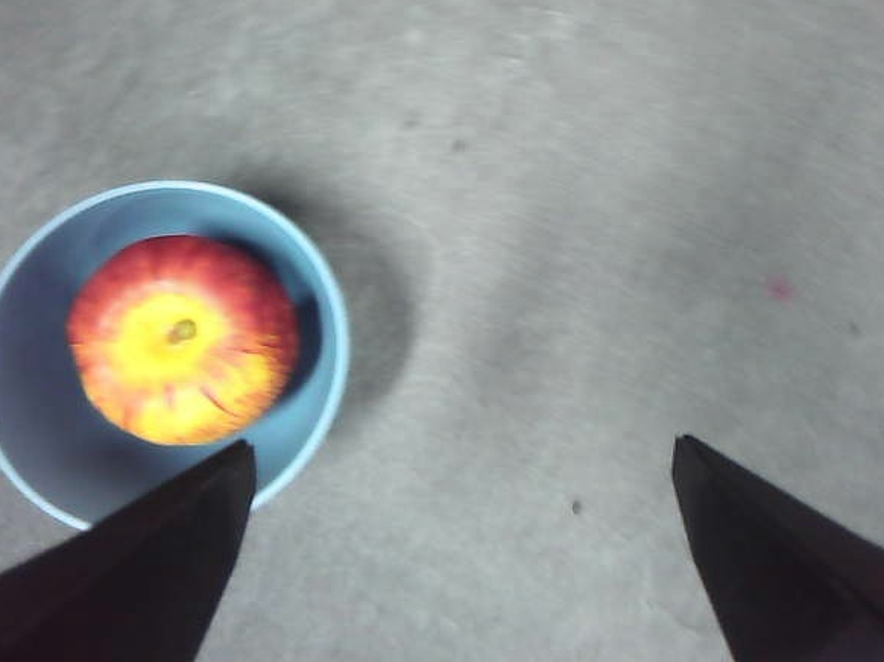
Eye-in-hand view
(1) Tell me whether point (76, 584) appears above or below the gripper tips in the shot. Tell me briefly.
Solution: Point (76, 584) appears below the gripper tips in the shot.
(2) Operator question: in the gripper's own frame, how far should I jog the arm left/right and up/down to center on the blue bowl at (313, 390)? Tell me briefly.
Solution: Go 5.8 cm left and 5.5 cm down.
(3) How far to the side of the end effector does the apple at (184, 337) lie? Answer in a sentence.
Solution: Seen from the wrist camera, the apple at (184, 337) is offset from the fingertips by 9.2 cm left.
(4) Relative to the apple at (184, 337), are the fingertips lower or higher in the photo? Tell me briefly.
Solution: In the photo, the fingertips appear lower than the apple at (184, 337).
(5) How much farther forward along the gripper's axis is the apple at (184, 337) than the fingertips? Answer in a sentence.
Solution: The approach-axis offset between the TCP and the apple at (184, 337) is 9.9 cm.
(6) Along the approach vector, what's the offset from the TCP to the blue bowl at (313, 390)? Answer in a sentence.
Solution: To be level with the blue bowl at (313, 390), the gripper must still advance 12.5 cm.
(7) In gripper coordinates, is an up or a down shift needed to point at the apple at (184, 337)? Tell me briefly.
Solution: It's down.
